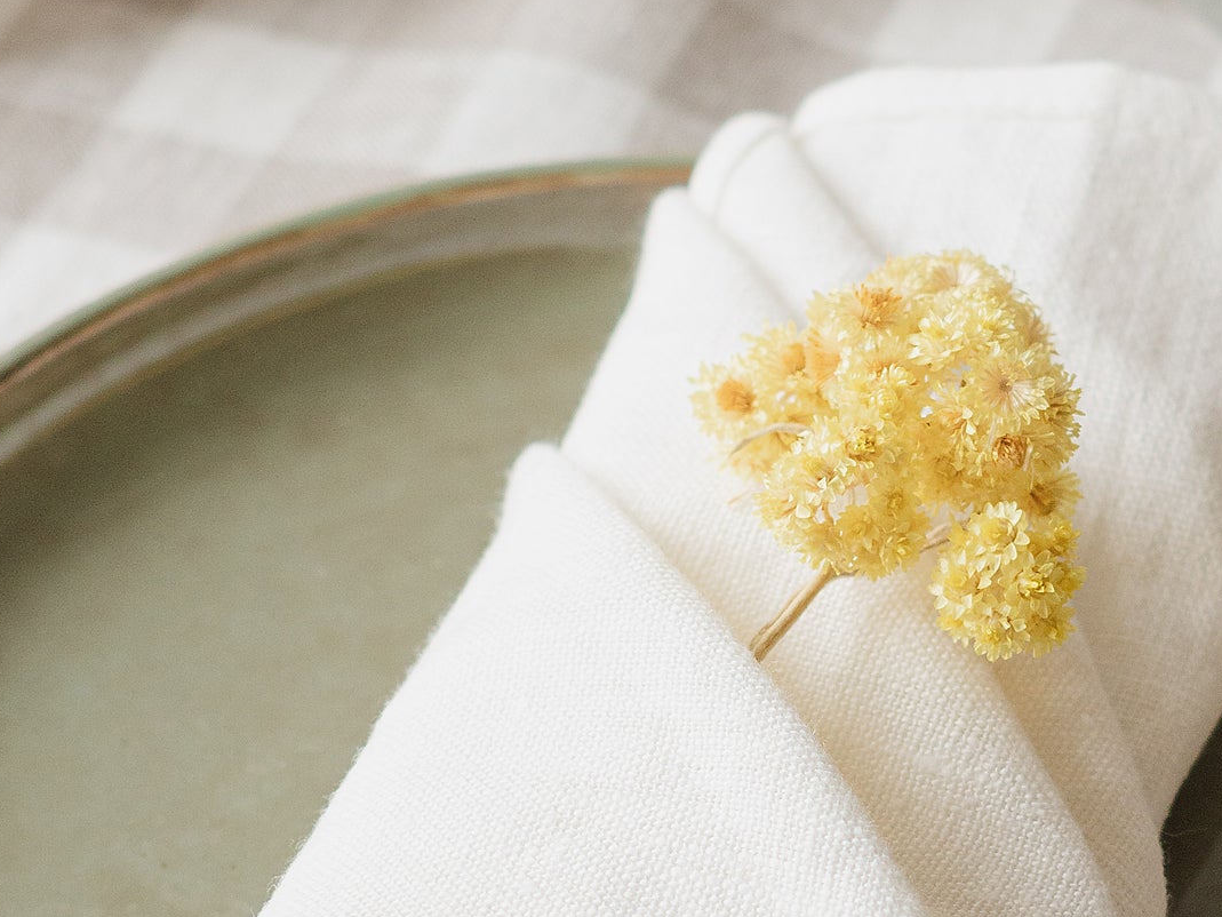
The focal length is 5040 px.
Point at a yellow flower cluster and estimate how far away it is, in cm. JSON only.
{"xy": [916, 443], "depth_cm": 50.1}
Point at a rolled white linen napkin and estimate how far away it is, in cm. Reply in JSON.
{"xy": [694, 916], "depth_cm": 47.6}
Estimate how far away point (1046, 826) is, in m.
0.494
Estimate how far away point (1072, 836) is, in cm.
49.5
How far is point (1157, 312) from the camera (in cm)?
53.7
